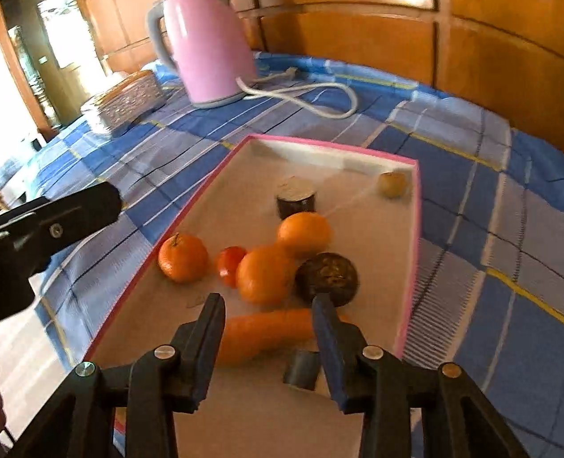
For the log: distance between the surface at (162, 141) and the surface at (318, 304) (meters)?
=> Estimated: 0.391 m.
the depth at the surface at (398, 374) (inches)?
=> About 2.6 in from the camera.
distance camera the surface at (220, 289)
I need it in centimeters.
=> It's 20.2 cm away.
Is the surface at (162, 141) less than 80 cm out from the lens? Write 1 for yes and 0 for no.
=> 1
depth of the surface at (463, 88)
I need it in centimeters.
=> 33.4 cm, roughly.
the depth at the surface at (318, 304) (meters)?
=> Roughly 0.107 m.
